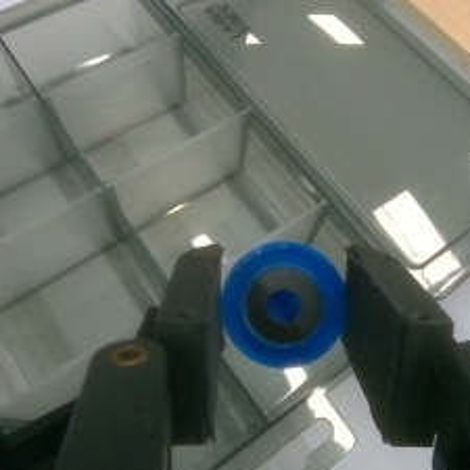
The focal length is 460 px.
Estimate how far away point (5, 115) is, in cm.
16.7
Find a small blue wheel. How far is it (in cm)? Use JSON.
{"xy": [283, 285], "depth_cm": 8.7}
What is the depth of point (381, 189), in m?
0.211
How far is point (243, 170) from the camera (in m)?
0.210
